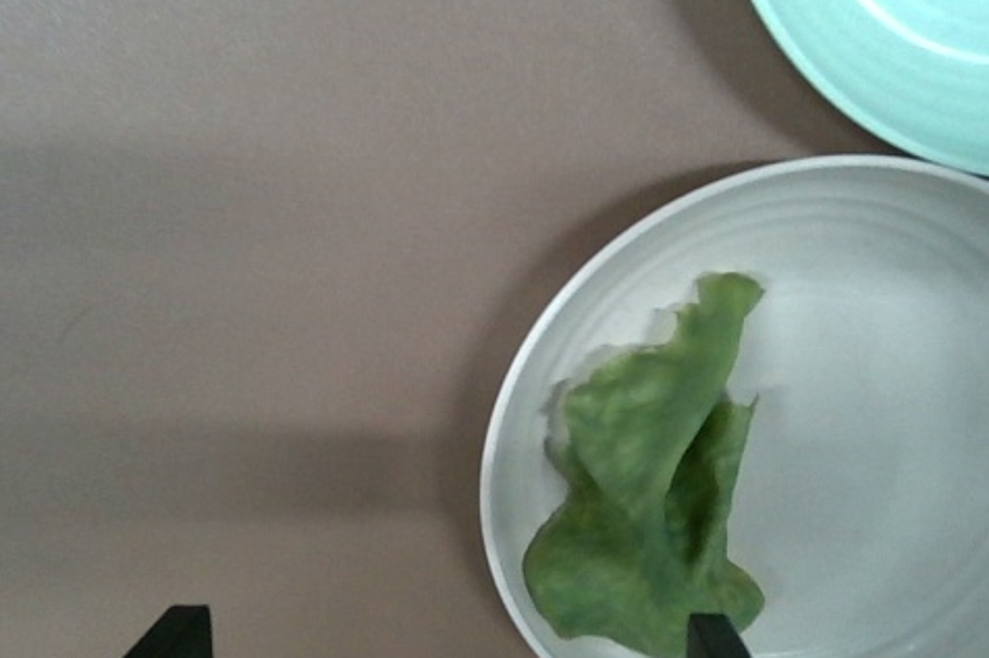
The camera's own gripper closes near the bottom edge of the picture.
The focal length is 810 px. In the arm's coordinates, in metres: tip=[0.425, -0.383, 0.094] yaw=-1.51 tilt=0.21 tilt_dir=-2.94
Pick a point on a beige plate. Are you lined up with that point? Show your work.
Beige plate: pixel (965, 445)
Spot straight below the gripper: (459, 448)
Error right in the image: about 0.162 m
Error up in the image: about -0.001 m
Image right, in the arm's axes = (cos(yaw), sin(yaw)) = (cos(-1.51), sin(-1.51)) = (0.061, -0.998)
Image up, in the arm's axes = (-sin(yaw), cos(yaw)) = (0.998, 0.061)
Move = error right * image right + error up * image up = 0.162 * (0.061, -0.998) + (-0.001) * (0.998, 0.061) = (0.009, -0.162) m
Target = tip + move = (0.425, -0.383) + (0.009, -0.162) = (0.434, -0.545) m
Length of the move = sqrt(0.009^2 + (-0.162)^2) = 0.162 m
Lined up (within 0.02 m)? 0.162 >= 0.02, so no
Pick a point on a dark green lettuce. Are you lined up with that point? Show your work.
Dark green lettuce: pixel (651, 515)
Spot straight below the gripper: (459, 448)
Error right in the image: about 0.053 m
Error up in the image: about -0.002 m
Image right, in the arm's axes = (cos(yaw), sin(yaw)) = (cos(-1.51), sin(-1.51)) = (0.061, -0.998)
Image up, in the arm's axes = (-sin(yaw), cos(yaw)) = (0.998, 0.061)
Move = error right * image right + error up * image up = 0.053 * (0.061, -0.998) + (-0.002) * (0.998, 0.061) = (0.001, -0.053) m
Target = tip + move = (0.425, -0.383) + (0.001, -0.053) = (0.426, -0.436) m
Length of the move = sqrt(0.001^2 + (-0.053)^2) = 0.053 m
Lined up (within 0.02 m)? 0.053 >= 0.02, so no
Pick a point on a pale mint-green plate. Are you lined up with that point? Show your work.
Pale mint-green plate: pixel (952, 25)
Spot straight below the gripper: (459, 448)
Error right in the image: about 0.139 m
Error up in the image: about 0.126 m
Image right, in the arm's axes = (cos(yaw), sin(yaw)) = (cos(-1.51), sin(-1.51)) = (0.061, -0.998)
Image up, in the arm's axes = (-sin(yaw), cos(yaw)) = (0.998, 0.061)
Move = error right * image right + error up * image up = 0.139 * (0.061, -0.998) + 0.126 * (0.998, 0.061) = (0.134, -0.131) m
Target = tip + move = (0.425, -0.383) + (0.134, -0.131) = (0.559, -0.514) m
Length of the move = sqrt(0.134^2 + (-0.131)^2) = 0.187 m
Lined up (within 0.02 m)? 0.187 >= 0.02, so no
